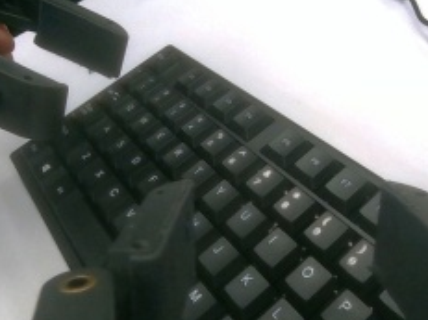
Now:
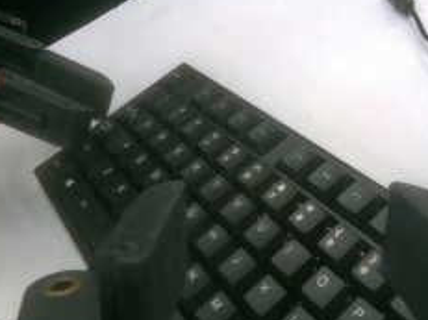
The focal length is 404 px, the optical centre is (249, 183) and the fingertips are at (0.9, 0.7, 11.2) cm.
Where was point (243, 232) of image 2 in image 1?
[226, 220]
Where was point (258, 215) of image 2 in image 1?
[242, 202]
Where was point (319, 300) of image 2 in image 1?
[304, 292]
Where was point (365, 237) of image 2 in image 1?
[354, 226]
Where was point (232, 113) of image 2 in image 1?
[218, 96]
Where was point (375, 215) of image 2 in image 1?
[365, 203]
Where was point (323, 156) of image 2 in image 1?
[312, 141]
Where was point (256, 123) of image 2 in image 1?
[243, 106]
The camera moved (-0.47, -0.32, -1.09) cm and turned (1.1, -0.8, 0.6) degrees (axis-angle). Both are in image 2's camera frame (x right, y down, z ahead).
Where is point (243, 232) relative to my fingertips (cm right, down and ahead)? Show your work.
In image 1: (226, 220)
Lens distortion: small
Without the rotation = (226, 220) rotated by (-1.1, 0.8, -0.6) degrees = (232, 228)
Disparity in x = 232 - 243 = -11 px
Pixels from centre = 232 - 249 = -17 px
Depth = (focal length * move right - pixels from centre * move ahead) / disparity = (404 * (-0.47) - (-17) * (-1.09)) / (-11) = (-189.88 - 18.53) / (-11) = -208.41 / (-11) = 18.9 cm
Right of the camera = (x - centre x) * depth / focal length = (243 - 249) * 18.9 / 404 = -0.3 cm
Down from the camera = (y - centre y) * depth / focal length = (232 - 183) * 18.9 / 404 = 2.3 cm
Offset = (right, down, depth) - fingertips = (-0.3, 2.3, 18.9) - (0.9, 0.7, 11.2) = (-1.2, 1.6, 7.7) cm
Between the fingers? no
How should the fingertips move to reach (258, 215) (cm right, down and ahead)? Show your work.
In image 1: (242, 202)
Lens distortion: small
Without the rotation = (242, 202) rotated by (-1.1, 0.8, -0.6) degrees = (248, 210)
Disparity in x = 248 - 258 = -10 px
Pixels from centre = 248 - 249 = -1 px
Depth = (focal length * move right - pixels from centre * move ahead) / disparity = (404 * (-0.47) - (-1) * (-1.09)) / (-10) = (-189.88 - 1.09) / (-10) = -190.97 / (-10) = 19.1 cm
Right of the camera = (x - centre x) * depth / focal length = (258 - 249) * 19.1 / 404 = 0.4 cm
Down from the camera = (y - centre y) * depth / focal length = (215 - 183) * 19.1 / 404 = 1.5 cm
Offset = (right, down, depth) - fingertips = (0.4, 1.5, 19.1) - (0.9, 0.7, 11.2) = (-0.5, 0.8, 7.9) cm
Between the fingers? no
